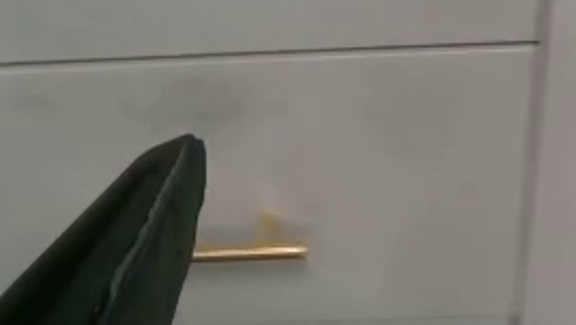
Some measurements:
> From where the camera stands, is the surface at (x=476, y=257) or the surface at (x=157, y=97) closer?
The surface at (x=157, y=97)
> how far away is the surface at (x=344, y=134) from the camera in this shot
35.9 centimeters
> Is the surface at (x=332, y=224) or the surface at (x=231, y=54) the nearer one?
The surface at (x=231, y=54)
